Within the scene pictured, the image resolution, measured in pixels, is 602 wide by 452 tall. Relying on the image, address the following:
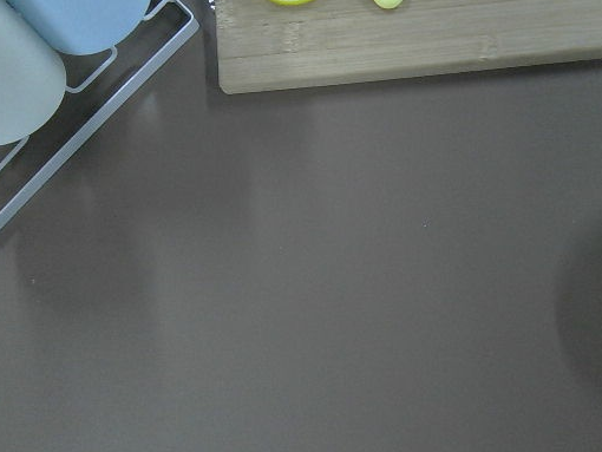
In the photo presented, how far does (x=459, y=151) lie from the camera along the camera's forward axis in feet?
1.225

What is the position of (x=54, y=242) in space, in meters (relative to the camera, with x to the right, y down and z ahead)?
(-0.174, 0.012, 0.398)

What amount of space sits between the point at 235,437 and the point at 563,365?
8.65 inches

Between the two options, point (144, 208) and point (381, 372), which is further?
point (144, 208)

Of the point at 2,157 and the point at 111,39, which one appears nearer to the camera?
the point at 111,39

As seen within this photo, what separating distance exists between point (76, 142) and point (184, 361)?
0.173 meters

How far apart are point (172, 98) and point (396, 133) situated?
163 mm

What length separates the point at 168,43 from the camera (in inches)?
15.62

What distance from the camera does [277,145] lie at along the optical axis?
388 millimetres

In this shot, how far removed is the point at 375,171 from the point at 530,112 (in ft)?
0.375

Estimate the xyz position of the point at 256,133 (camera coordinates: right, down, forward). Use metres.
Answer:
(-0.031, -0.065, 0.390)

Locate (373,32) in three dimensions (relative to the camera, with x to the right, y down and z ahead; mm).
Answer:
(50, -133, 372)

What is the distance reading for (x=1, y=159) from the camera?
1.325ft

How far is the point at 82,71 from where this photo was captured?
0.405m

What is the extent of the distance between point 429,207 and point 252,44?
167 mm

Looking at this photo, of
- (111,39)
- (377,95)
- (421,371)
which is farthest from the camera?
(377,95)

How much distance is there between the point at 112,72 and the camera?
0.404 m

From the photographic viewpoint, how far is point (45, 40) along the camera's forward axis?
1.020 ft

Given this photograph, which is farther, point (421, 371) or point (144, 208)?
point (144, 208)

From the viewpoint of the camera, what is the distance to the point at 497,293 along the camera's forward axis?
36.1 centimetres

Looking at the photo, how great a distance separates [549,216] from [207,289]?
238mm

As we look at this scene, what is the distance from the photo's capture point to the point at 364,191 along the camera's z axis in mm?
378

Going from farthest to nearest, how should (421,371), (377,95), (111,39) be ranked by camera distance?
(377,95), (421,371), (111,39)
